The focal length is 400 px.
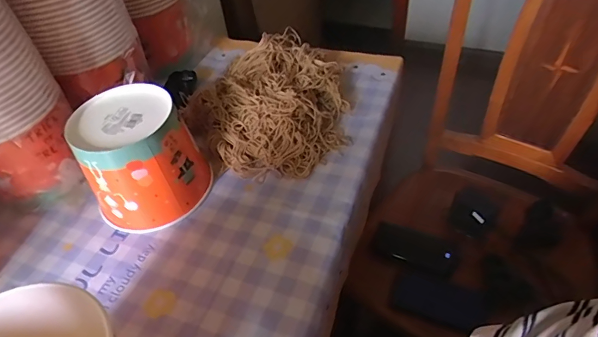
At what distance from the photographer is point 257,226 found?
52.6 cm

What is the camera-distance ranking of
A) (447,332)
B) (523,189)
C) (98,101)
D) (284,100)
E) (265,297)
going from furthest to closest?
(523,189) → (447,332) → (284,100) → (98,101) → (265,297)

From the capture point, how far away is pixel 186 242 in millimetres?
520

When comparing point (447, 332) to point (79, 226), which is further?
point (447, 332)

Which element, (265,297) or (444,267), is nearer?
(265,297)

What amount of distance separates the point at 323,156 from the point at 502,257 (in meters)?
0.424

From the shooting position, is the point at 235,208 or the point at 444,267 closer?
the point at 235,208

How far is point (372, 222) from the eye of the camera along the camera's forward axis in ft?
3.512

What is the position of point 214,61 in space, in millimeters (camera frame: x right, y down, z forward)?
(-173, -217, 823)

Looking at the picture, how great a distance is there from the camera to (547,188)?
0.876 metres

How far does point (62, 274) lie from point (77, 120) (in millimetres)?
194

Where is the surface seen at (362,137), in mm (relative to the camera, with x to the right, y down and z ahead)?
(100, -48, 629)

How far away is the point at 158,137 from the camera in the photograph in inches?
18.90

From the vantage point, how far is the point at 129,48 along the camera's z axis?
1.999 ft

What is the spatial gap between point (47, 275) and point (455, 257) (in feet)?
2.202

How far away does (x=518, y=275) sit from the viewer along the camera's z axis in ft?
2.437

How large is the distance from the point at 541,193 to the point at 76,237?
90.8cm

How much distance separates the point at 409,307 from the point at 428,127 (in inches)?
15.83

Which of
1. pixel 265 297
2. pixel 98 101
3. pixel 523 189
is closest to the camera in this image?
pixel 265 297

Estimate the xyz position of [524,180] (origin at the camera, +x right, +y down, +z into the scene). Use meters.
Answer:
(0.505, 0.026, 0.902)

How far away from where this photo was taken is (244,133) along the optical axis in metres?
0.600

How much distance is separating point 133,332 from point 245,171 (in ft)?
0.821

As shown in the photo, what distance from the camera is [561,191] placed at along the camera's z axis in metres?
0.866
